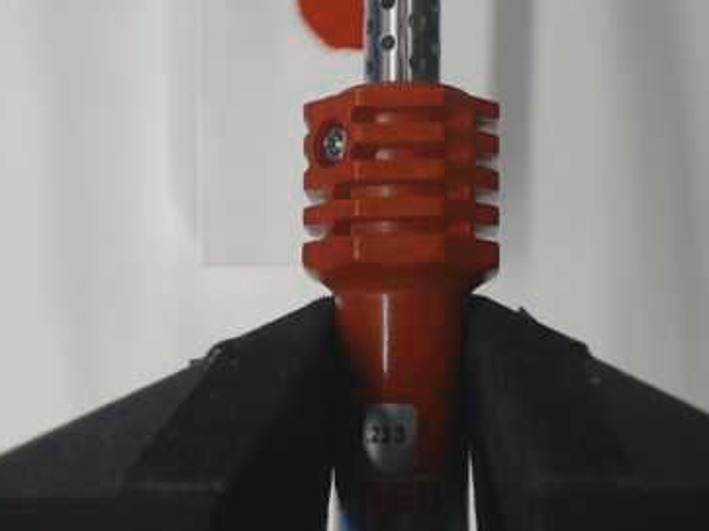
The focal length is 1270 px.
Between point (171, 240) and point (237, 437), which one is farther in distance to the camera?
point (171, 240)

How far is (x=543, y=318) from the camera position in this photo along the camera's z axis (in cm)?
27.6

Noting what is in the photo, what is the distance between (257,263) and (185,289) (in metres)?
0.017

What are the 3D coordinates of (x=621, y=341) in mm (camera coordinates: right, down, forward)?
(59, 17, 279)

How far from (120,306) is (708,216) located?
128mm

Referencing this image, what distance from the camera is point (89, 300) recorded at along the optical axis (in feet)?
0.857

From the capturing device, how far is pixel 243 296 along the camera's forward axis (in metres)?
0.265

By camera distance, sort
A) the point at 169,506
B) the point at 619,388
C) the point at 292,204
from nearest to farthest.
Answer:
the point at 169,506, the point at 619,388, the point at 292,204

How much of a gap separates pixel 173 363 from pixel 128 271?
0.84 inches

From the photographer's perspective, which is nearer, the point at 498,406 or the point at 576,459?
the point at 576,459

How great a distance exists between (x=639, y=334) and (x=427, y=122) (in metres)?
0.146

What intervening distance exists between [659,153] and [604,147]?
13 mm

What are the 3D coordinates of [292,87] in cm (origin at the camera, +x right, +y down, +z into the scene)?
(-1.2, -3.5, 24.9)

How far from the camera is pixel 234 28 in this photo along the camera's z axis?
0.247 m

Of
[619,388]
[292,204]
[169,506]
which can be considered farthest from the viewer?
[292,204]

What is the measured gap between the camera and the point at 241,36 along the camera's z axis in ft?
0.811

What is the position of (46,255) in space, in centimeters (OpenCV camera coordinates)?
(-6.2, -0.2, 25.9)

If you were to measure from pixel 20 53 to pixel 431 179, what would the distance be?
133 millimetres

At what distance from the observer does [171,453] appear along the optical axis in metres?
0.091

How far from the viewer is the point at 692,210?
278 millimetres

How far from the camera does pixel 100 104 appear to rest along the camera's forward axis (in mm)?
256

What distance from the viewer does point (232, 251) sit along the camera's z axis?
256 millimetres

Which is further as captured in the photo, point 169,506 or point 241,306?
point 241,306
